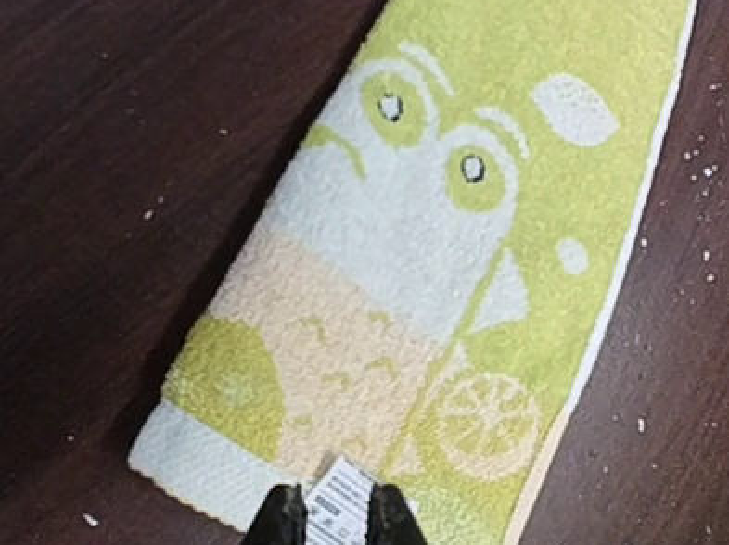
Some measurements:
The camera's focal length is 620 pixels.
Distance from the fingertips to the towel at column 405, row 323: 4 inches.
